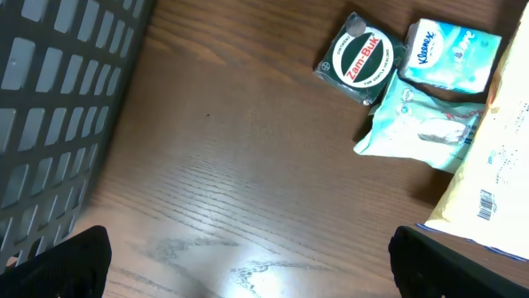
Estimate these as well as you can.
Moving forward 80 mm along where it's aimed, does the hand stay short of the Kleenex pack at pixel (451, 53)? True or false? True
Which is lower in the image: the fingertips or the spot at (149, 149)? In the image, the fingertips appear lower than the spot at (149, 149).
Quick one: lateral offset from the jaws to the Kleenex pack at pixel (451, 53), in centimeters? 18.4 cm to the right, approximately.
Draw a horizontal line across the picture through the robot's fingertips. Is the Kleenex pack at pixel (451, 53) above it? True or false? True.
